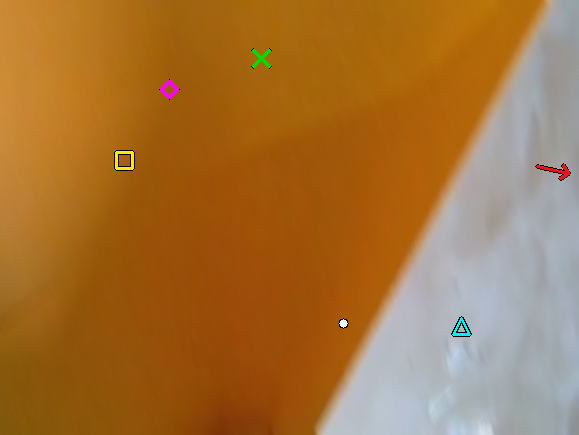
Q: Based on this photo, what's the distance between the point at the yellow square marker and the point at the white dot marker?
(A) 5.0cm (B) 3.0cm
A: B
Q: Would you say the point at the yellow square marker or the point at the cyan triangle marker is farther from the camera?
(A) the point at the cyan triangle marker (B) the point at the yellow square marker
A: A
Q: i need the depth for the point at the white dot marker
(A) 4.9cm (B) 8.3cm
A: B
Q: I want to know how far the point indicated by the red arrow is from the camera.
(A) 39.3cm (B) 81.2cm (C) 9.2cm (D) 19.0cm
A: D
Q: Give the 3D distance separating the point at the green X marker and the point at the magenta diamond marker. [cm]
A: 1.0cm
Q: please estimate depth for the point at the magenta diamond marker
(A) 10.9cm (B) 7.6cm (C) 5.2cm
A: B
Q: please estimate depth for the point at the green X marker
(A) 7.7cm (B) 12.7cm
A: A
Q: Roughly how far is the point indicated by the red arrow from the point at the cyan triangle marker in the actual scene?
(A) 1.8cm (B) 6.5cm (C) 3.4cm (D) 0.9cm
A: B
